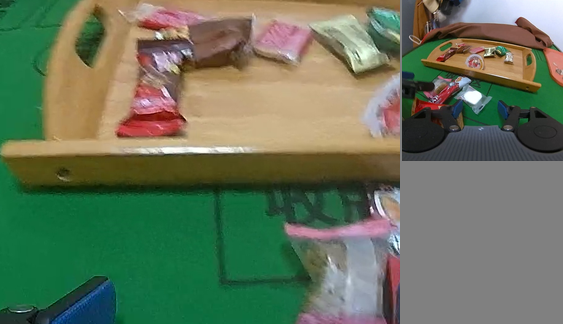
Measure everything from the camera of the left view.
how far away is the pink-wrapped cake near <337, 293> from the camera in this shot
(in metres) Approximately 0.160 m
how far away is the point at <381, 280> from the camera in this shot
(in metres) Approximately 0.165 m
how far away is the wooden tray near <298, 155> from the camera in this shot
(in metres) Approximately 0.217 m
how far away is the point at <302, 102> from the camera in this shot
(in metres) Approximately 0.279 m
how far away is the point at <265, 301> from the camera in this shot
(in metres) Approximately 0.184 m
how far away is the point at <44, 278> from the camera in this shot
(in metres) Approximately 0.193 m
